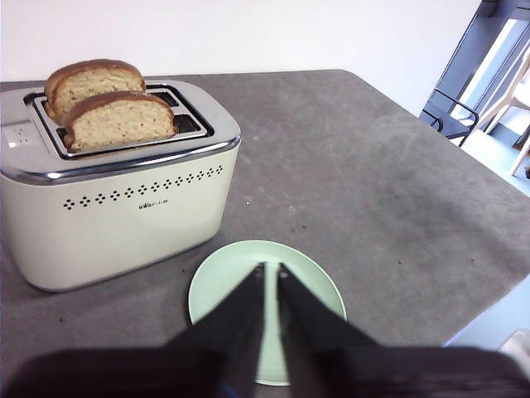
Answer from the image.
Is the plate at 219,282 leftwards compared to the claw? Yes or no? yes
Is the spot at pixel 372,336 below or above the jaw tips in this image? below
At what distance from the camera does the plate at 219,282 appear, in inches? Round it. 19in
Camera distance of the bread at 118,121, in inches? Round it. 14in
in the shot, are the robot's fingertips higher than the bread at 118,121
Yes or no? no
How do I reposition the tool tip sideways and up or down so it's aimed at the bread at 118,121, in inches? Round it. 6in to the left / 1in up
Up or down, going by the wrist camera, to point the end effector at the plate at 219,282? down
